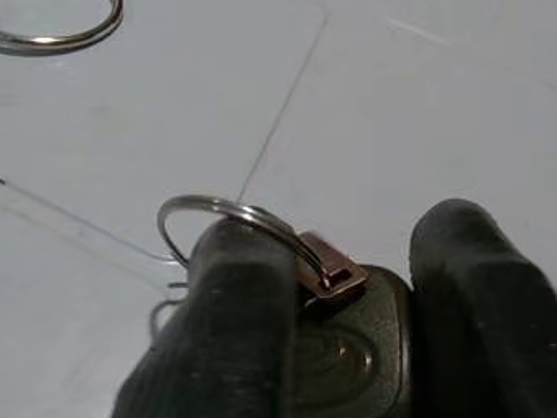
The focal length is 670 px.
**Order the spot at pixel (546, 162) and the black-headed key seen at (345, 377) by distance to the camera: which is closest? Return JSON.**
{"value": "black-headed key seen at (345, 377)"}

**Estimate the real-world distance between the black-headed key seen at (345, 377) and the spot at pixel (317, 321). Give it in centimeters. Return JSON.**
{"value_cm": 1.2}

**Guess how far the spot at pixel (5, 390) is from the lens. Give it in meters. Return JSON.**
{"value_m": 0.099}

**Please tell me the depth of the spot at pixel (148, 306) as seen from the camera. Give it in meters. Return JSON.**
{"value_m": 0.112}

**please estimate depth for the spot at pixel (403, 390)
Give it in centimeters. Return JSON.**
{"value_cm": 9.0}

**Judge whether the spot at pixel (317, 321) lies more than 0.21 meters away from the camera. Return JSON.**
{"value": false}

